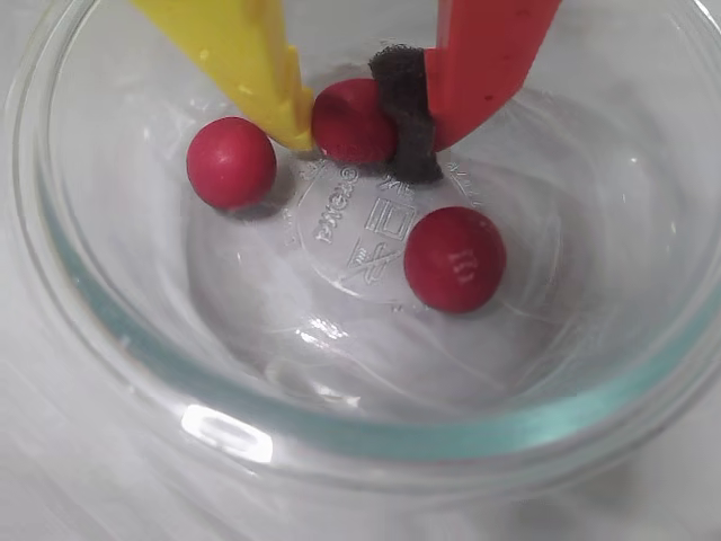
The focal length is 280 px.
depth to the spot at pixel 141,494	4.0 inches
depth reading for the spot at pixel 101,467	4.1 inches
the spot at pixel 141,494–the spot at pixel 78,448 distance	1.2 inches
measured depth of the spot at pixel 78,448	4.2 inches
